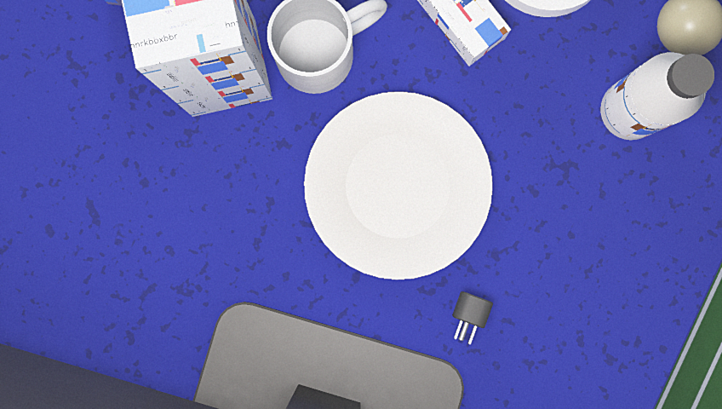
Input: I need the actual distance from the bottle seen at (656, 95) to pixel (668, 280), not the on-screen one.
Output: 7.8 inches
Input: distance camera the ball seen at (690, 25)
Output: 32.5 inches
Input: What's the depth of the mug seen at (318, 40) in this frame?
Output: 34.4 inches
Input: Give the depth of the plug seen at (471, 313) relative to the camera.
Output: 32.9 inches
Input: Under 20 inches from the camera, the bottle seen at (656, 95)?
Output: no
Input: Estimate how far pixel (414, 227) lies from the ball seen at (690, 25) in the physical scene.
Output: 11.2 inches
